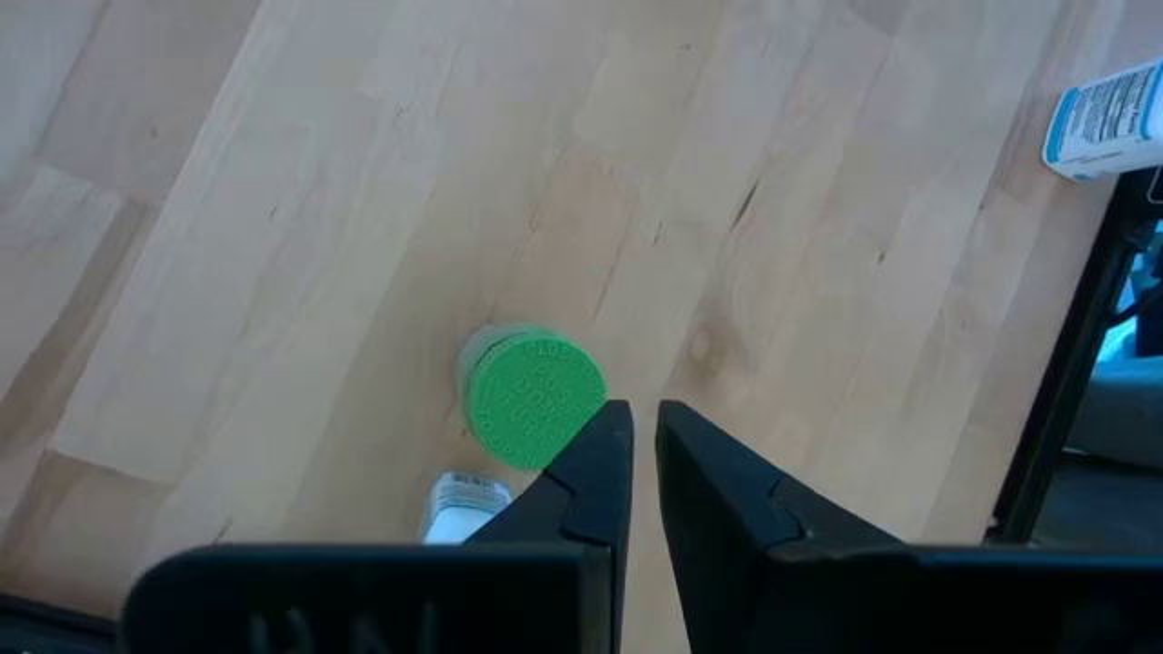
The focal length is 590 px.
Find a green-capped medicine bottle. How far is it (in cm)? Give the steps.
Location: (536, 398)
Opposite edges: (475, 437), (567, 338)
Size in the image = sqrt((567 - 475)**2 + (437 - 338)**2) = 135 px
Actual size ~ 4.2 cm
Depth = focal length * actual size / size in the image = 590 * 4.2 / 135 = 18.4 cm
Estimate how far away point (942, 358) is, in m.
0.342
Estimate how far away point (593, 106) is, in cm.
28.5
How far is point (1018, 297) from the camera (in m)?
0.352
